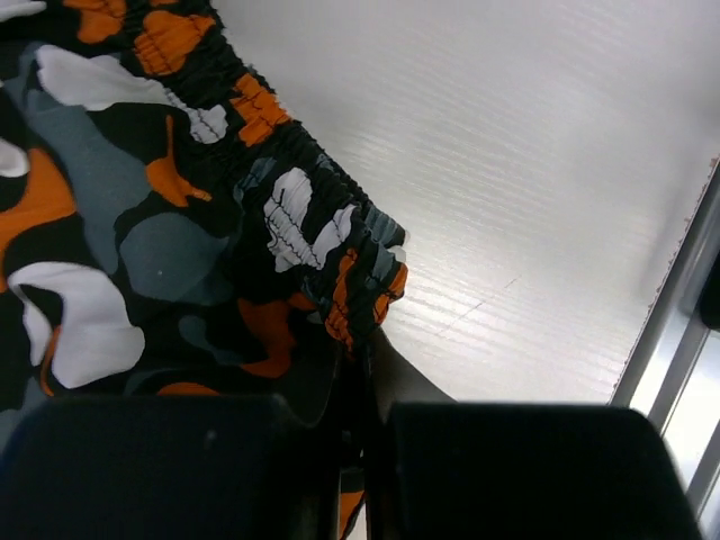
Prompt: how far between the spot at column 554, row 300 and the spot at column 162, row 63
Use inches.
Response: 6.0 in.

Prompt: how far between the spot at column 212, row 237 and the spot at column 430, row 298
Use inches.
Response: 3.2 in.

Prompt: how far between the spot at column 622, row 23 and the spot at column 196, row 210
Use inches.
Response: 6.6 in.

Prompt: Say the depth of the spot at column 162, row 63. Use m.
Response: 0.120 m.

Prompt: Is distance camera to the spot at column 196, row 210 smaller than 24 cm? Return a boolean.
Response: True

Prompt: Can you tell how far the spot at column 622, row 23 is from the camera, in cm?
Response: 16.2 cm.

